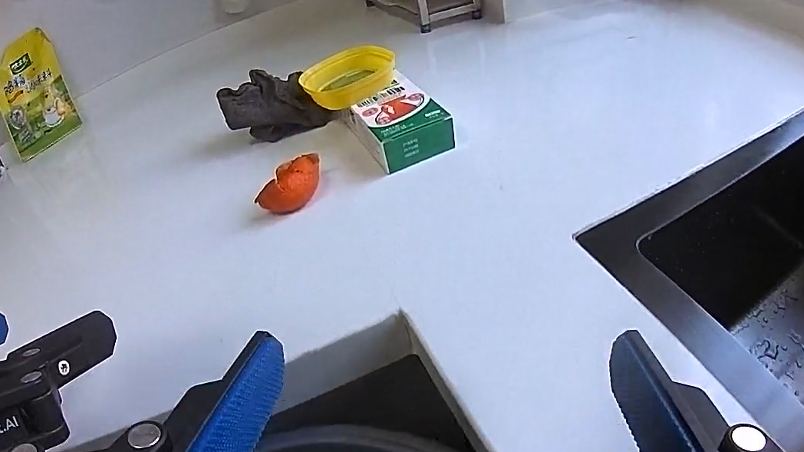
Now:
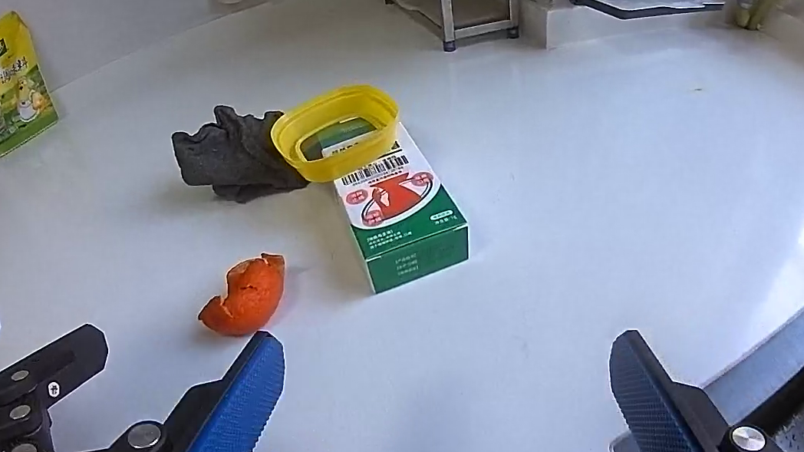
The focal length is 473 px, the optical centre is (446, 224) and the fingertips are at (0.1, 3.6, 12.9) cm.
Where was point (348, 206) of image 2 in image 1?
[364, 118]
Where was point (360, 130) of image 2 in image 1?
[367, 73]
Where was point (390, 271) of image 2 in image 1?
[399, 152]
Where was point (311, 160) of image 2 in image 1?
[331, 96]
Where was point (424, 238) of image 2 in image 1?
[422, 127]
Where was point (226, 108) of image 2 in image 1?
[259, 71]
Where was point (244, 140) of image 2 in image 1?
[276, 91]
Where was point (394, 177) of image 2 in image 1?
[396, 99]
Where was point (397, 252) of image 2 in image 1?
[403, 137]
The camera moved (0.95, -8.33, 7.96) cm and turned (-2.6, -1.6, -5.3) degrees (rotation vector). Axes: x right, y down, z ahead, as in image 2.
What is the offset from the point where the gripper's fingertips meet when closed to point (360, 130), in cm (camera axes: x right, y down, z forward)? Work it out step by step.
Match in image 1: (367, 73)
Lens distortion: small
Corrected for the turn = (367, 73) rotated by (2.6, 1.6, 5.3) degrees = (395, 43)
Disparity in y = 43 - 130 = -87 px
Pixels from centre = 43 - 224 = -181 px
Depth = (focal length * move down - pixels from centre * move ahead) / disparity = (473 * (-8.33) - (-181) * 7.96) / (-87) = (-3940.09 - (-1440.76)) / (-87) = -2499.33 / (-87) = 28.7 cm
Right of the camera: about -5.3 cm
Down from the camera: about -5.9 cm
From the fingertips = (right, down, depth) - fingertips = (-5.3, -5.9, 28.7) - (0.1, 3.6, 12.9) = (-5.4, -9.5, 15.8) cm
Between the fingers? no
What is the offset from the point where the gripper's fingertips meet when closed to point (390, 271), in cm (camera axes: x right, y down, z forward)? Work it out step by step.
Match in image 1: (399, 152)
Lens distortion: small
Corrected for the turn = (399, 152) rotated by (2.6, 1.6, 5.3) degrees = (420, 127)
Disparity in y = 127 - 271 = -144 px
Pixels from centre = 127 - 224 = -97 px
Depth = (focal length * move down - pixels from centre * move ahead) / disparity = (473 * (-8.33) - (-97) * 7.96) / (-144) = (-3940.09 - (-772.12)) / (-144) = -3167.97 / (-144) = 22.0 cm
Right of the camera = (x - centre x) * depth / focal length = (390 - 446) * 22.0 / 473 = -2.6 cm
Down from the camera = (y - centre y) * depth / focal length = (271 - 224) * 22.0 / 473 = 2.2 cm
From the fingertips = (right, down, depth) - fingertips = (-2.6, 2.2, 22.0) - (0.1, 3.6, 12.9) = (-2.7, -1.4, 9.1) cm
Between the fingers? no
